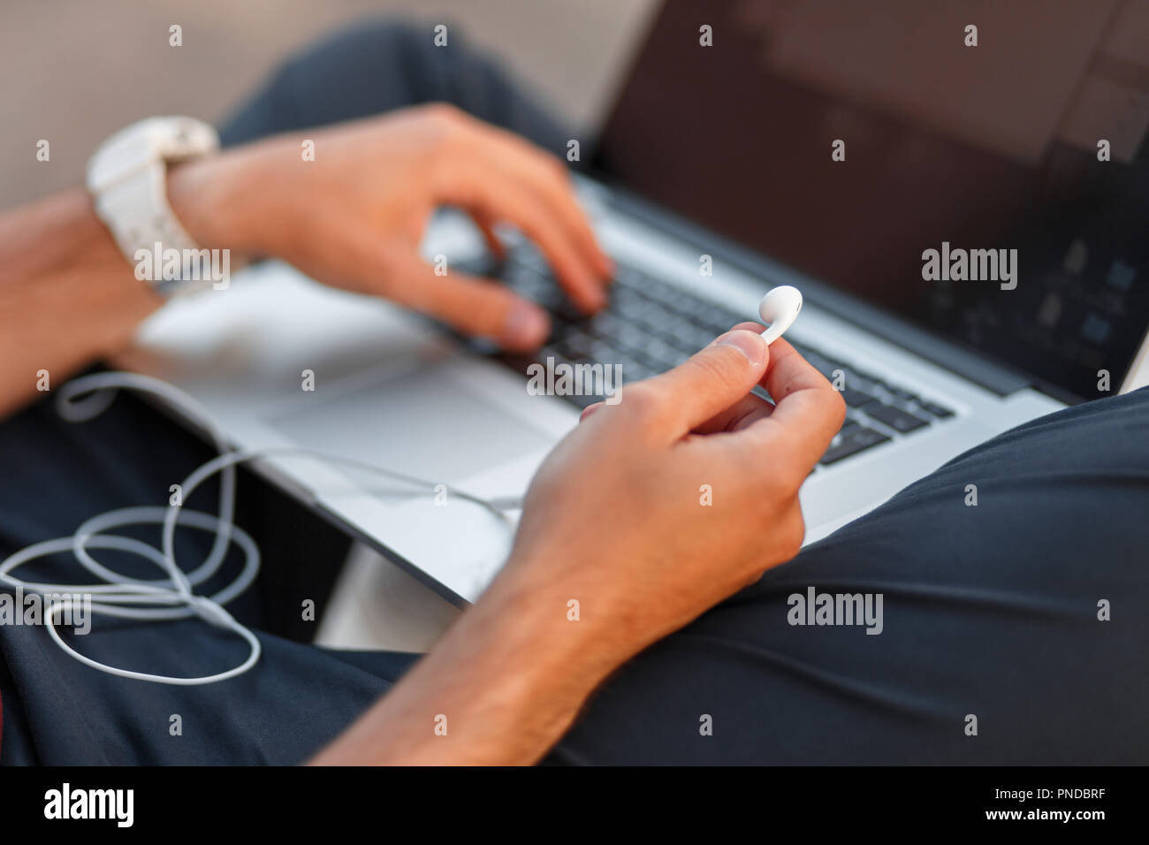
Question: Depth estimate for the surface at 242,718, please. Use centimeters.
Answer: 54 cm

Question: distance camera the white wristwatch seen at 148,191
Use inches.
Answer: 27 in

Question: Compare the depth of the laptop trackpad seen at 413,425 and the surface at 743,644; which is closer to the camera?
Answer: the surface at 743,644

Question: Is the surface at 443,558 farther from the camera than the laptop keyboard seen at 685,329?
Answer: nope

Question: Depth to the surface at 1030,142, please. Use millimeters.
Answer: 611 mm

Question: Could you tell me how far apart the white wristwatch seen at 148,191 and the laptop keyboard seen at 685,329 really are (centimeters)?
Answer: 25 cm

